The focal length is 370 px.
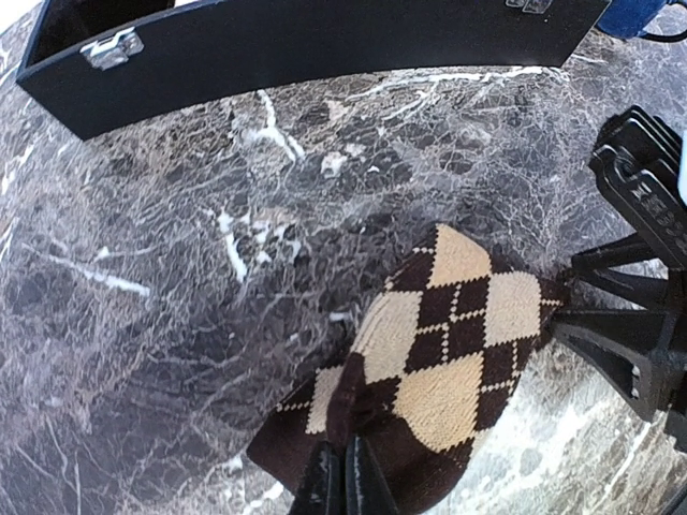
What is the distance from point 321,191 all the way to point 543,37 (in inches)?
7.06

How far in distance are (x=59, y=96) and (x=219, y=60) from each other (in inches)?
3.83

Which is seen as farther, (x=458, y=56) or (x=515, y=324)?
(x=458, y=56)

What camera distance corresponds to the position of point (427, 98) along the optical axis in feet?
0.680

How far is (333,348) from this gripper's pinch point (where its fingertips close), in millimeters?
88

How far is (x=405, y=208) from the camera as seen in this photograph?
19.3 cm

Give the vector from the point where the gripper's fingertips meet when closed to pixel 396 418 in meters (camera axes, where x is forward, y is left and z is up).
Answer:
(0.031, -0.020, -0.005)

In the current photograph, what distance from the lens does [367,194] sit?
19.4 centimetres

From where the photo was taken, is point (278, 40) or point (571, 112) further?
point (571, 112)

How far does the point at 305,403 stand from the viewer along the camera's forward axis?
0.527 ft

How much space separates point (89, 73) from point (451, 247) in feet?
0.693

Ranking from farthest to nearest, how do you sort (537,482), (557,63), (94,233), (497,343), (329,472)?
(557,63) → (94,233) → (537,482) → (497,343) → (329,472)

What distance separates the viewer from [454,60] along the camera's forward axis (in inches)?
8.17

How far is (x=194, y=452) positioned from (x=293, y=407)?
63 millimetres

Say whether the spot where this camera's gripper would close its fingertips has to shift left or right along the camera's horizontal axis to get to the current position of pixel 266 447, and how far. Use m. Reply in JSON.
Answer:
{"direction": "left", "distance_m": 0.035}

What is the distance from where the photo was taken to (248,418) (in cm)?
17.1

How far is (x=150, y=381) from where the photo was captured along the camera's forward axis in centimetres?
17.4

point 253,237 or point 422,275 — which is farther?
point 253,237

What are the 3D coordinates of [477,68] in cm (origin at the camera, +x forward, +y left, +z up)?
(21.4, -9.6, 12.9)

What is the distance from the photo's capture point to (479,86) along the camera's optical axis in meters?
0.210

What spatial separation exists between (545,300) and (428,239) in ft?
0.215

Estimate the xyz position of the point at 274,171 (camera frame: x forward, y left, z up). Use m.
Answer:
(0.197, 0.033, 0.048)

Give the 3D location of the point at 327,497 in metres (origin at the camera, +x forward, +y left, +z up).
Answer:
(0.062, 0.001, -0.047)

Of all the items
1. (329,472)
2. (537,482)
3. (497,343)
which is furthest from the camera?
(537,482)

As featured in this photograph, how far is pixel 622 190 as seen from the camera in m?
0.087

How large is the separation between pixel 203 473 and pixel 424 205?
0.613 feet

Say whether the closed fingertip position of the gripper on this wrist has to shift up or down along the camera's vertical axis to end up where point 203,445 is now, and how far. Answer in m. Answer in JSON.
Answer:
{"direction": "down", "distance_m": 0.046}
